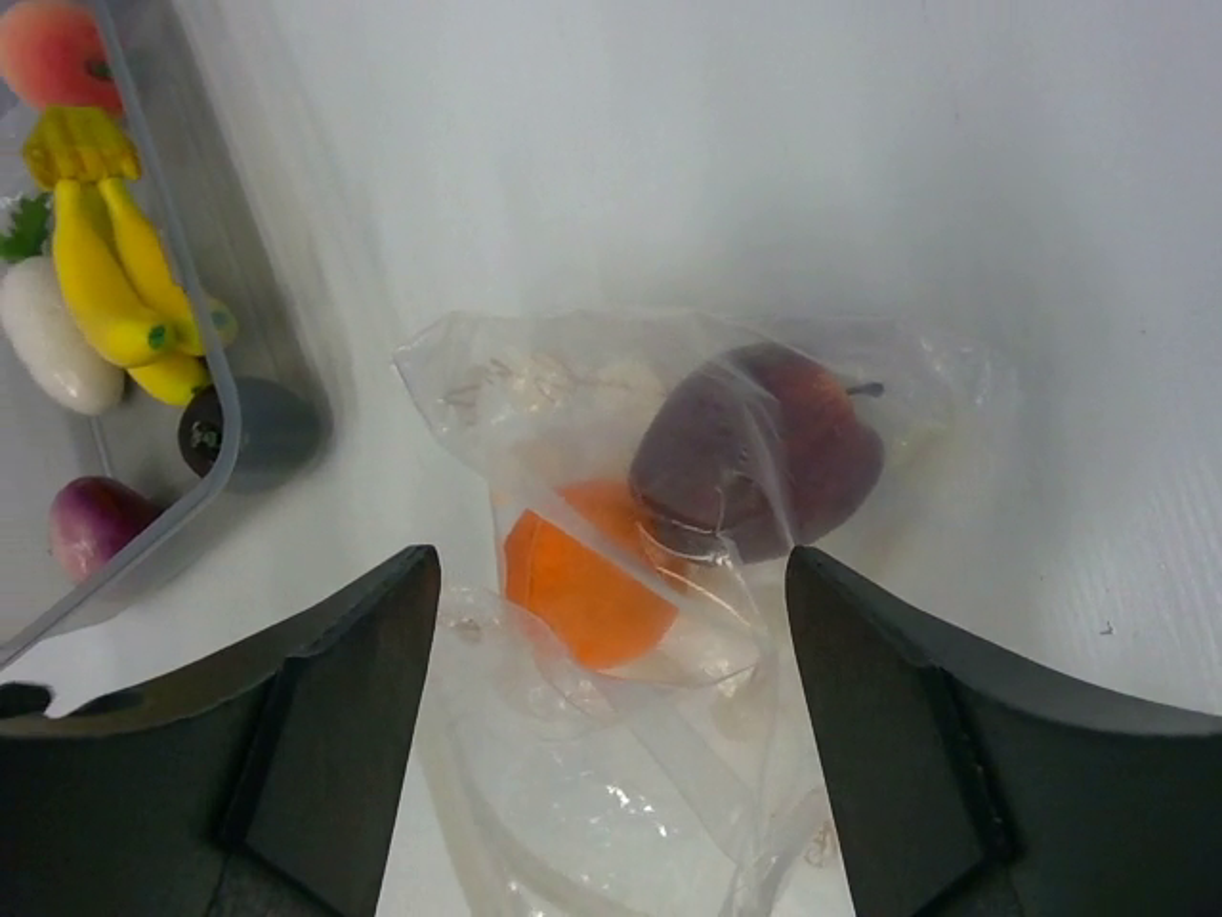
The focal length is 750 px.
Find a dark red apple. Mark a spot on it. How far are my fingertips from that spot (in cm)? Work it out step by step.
Where the fingertips would meet: pixel (609, 564), depth ≈ 14.9 cm
Dark red apple: pixel (757, 457), depth ≈ 25.3 cm
Forward = object depth − fingertip depth = 25.3 − 14.9 = 10.4 cm
Right of the fingertips ≈ 4.9 cm
Down from the fingertips ≈ -2.2 cm
Total distance = √(forward² + right² + down²) = √(10.4² + 4.9² + (-2.2)²) = 11.7 cm
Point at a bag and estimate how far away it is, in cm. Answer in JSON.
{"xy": [621, 765], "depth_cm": 34.6}
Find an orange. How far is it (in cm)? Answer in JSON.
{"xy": [604, 616], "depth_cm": 29.5}
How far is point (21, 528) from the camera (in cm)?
54.7
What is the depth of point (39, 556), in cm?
54.6
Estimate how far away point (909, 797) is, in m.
0.09
